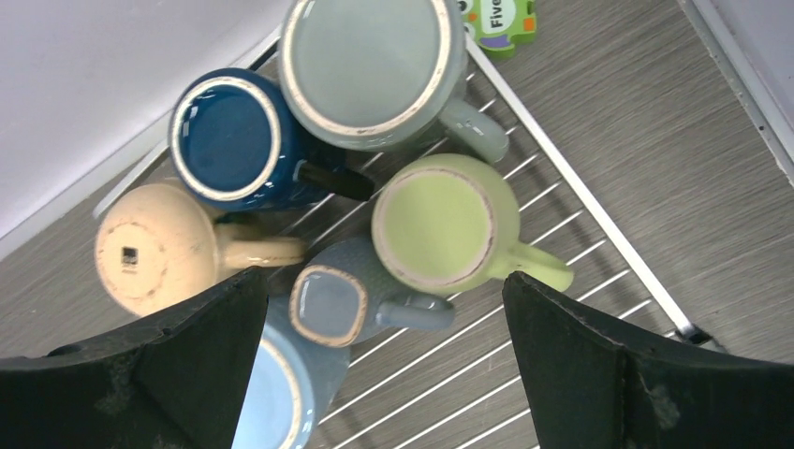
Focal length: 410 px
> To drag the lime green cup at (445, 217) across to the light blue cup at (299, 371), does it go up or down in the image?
down
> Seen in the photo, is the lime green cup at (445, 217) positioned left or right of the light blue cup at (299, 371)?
right
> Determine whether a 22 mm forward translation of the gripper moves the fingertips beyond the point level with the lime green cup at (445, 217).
No
